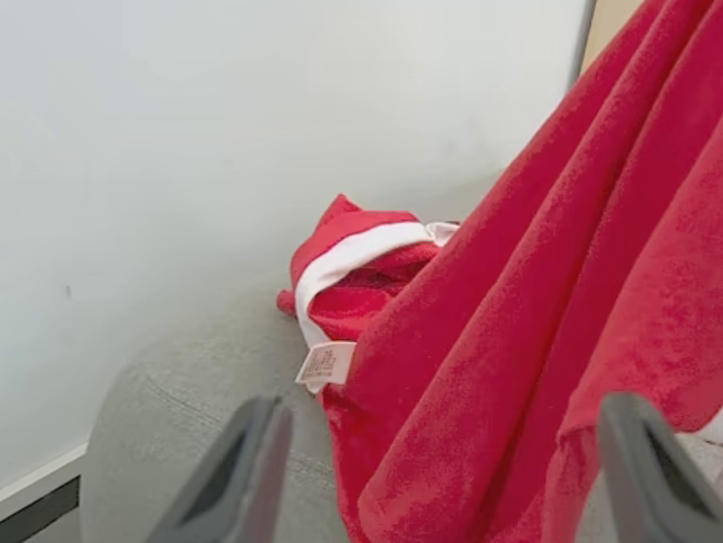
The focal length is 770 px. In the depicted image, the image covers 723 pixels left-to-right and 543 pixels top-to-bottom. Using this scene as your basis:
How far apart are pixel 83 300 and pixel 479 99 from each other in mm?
830

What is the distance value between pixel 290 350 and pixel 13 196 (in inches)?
12.33

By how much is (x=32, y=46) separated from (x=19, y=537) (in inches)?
18.82

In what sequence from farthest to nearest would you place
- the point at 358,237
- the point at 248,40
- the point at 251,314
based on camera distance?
the point at 248,40 > the point at 251,314 > the point at 358,237

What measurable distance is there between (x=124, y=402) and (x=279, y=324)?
119mm

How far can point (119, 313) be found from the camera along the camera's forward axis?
0.82 m

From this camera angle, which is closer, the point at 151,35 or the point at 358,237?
the point at 358,237

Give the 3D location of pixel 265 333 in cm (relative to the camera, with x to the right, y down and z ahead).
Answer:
(-6.6, 4.4, 54.2)

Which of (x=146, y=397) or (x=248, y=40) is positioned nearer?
(x=146, y=397)

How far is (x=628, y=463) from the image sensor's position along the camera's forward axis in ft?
0.28

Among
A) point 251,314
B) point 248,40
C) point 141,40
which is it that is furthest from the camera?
point 248,40

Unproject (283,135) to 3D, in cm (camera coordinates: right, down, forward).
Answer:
(-9.1, -16.0, 94.7)

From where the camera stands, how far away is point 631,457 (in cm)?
8.7

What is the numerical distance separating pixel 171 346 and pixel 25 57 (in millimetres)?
283

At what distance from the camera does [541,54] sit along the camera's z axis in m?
1.53

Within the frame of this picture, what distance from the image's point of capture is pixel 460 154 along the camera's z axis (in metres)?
1.37

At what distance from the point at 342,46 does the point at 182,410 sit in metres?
0.62

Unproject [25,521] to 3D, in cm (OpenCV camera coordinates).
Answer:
(-34.3, 25.7, 78.2)

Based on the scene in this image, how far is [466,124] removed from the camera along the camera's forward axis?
1.35 metres

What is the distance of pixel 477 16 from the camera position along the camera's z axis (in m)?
1.26

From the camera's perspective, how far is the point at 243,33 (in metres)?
0.84

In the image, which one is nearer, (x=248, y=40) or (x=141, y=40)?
(x=141, y=40)

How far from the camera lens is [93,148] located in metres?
0.73
